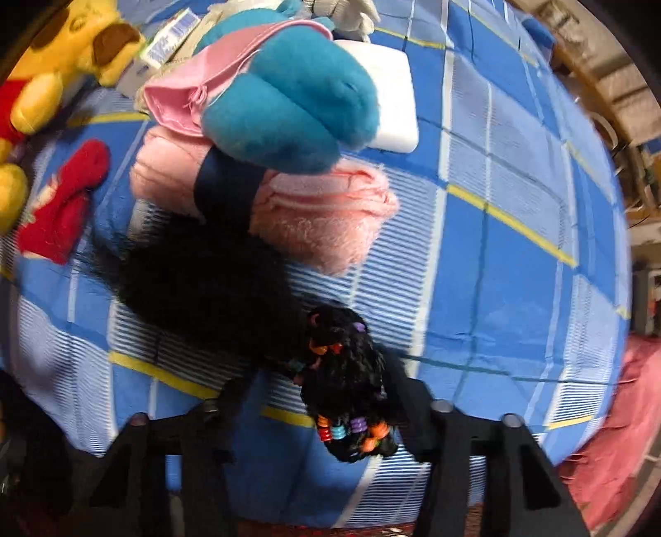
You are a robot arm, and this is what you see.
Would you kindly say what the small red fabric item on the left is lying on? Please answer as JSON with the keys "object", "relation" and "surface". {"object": "small red fabric item", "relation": "on", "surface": "blue checked cloth"}
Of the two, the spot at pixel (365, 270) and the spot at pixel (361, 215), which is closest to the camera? spot at pixel (361, 215)
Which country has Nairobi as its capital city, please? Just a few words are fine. Kenya
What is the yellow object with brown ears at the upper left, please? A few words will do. A stuffed toy animal
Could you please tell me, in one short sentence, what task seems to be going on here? A gripper seems to be handling a dark, hair-like item with colourful beads among soft items on a cloth.
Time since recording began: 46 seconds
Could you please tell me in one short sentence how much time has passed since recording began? 46 seconds have passed since recording began.
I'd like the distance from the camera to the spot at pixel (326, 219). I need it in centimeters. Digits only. 8.3
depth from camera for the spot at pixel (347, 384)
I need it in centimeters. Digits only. 9.0
